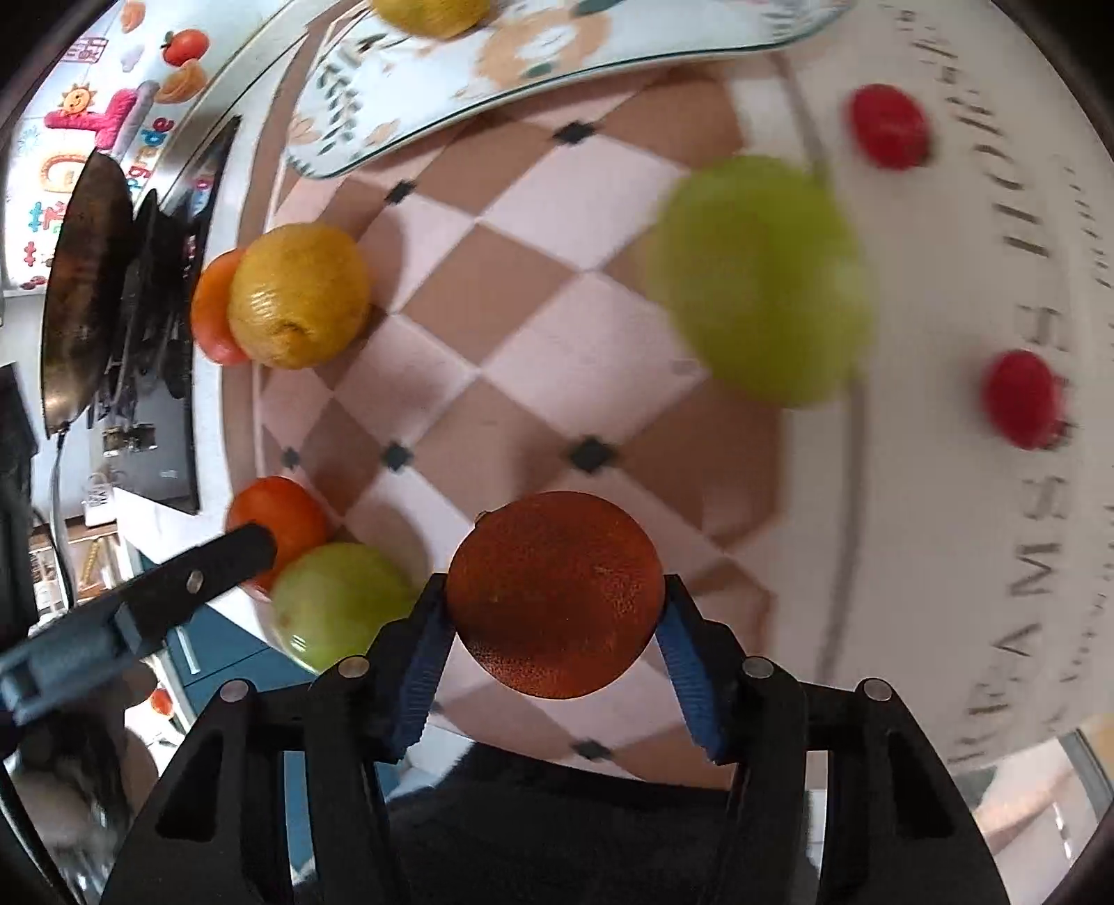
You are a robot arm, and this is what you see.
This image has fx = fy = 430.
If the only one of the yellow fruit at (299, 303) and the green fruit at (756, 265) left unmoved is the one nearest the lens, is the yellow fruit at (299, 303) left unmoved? No.
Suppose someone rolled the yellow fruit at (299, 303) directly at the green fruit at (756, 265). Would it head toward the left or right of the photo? Right.
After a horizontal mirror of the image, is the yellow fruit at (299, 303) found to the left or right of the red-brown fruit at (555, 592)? Right.
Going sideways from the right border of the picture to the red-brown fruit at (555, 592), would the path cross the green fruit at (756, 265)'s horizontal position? Yes.
